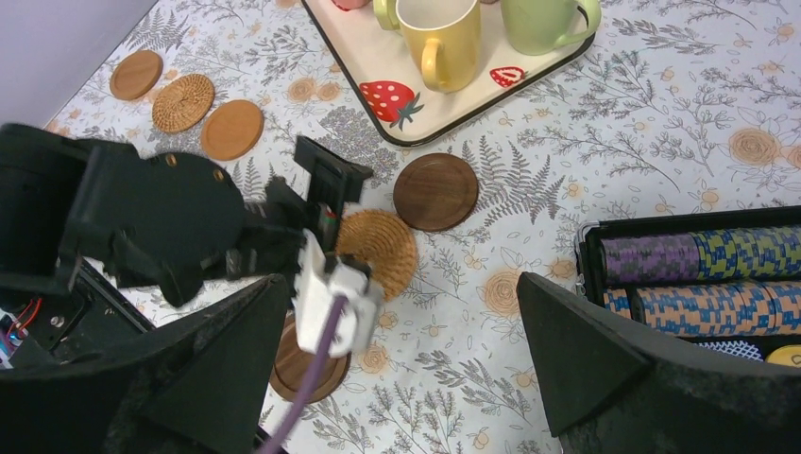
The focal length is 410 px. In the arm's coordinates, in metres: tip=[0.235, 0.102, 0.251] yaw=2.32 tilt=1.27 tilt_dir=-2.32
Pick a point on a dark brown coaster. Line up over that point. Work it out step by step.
Dark brown coaster: pixel (434, 194)
Going straight down, the gripper lands at: (471, 349)
Offset right in the image ~ -0.028 m
Offset up in the image ~ 0.157 m
Image right, in the arm's axes = (cos(yaw), sin(yaw)) = (cos(2.32), sin(2.32)) = (-0.681, 0.732)
Image up, in the arm's axes = (-sin(yaw), cos(yaw)) = (-0.732, -0.681)
Move = offset right * image right + offset up * image up = -0.028 * (-0.681, 0.732) + 0.157 * (-0.732, -0.681) = (-0.096, -0.127) m
Target = tip + move = (0.235, 0.102) + (-0.096, -0.127) = (0.139, -0.025) m
Distance to move = sqrt((-0.096)**2 + (-0.127)**2) = 0.159 m
Lined up already (within 0.02 m)? 0.159 >= 0.02, so no
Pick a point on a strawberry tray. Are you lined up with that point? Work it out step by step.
Strawberry tray: pixel (421, 113)
Going straight down, the gripper lands at: (471, 349)
Offset right in the image ~ -0.039 m
Offset up in the image ~ 0.262 m
Image right, in the arm's axes = (cos(yaw), sin(yaw)) = (cos(2.32), sin(2.32)) = (-0.681, 0.732)
Image up, in the arm's axes = (-sin(yaw), cos(yaw)) = (-0.732, -0.681)
Move = offset right * image right + offset up * image up = -0.039 * (-0.681, 0.732) + 0.262 * (-0.732, -0.681) = (-0.165, -0.207) m
Target = tip + move = (0.235, 0.102) + (-0.165, -0.207) = (0.070, -0.105) m
Distance to move = sqrt((-0.165)**2 + (-0.207)**2) = 0.265 m
Lined up (within 0.02 m)? 0.265 >= 0.02, so no
